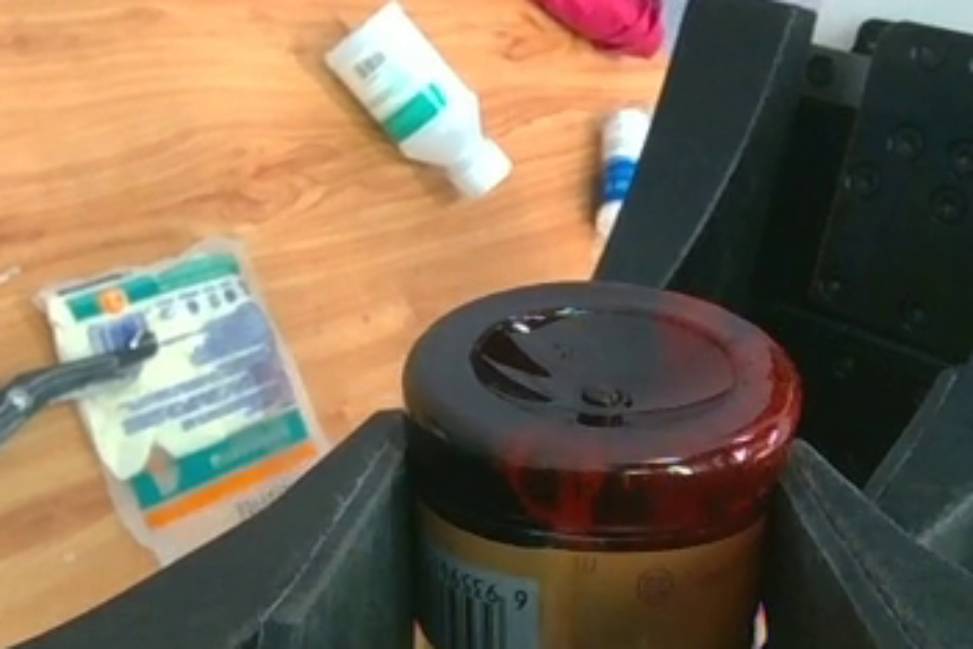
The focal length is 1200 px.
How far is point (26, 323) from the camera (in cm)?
42.0
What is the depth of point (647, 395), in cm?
12.8
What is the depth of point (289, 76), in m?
0.564
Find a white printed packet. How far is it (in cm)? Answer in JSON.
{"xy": [209, 439], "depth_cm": 45.1}
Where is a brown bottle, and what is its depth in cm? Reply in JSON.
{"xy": [602, 397], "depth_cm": 12.7}
